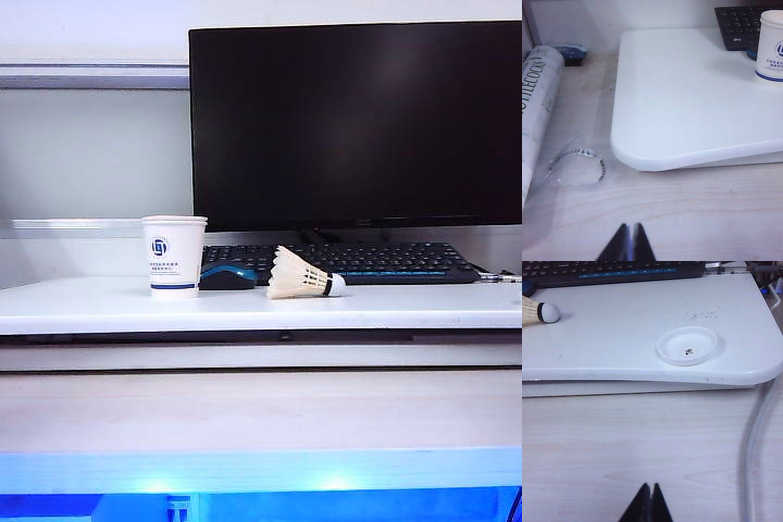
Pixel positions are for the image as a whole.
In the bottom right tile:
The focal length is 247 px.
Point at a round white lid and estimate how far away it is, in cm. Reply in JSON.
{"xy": [687, 345], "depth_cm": 27.9}
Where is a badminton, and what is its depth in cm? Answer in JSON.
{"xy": [526, 312], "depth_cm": 33.8}
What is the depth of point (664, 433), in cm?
26.9
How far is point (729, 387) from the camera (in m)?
0.29
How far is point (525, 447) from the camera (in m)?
0.27
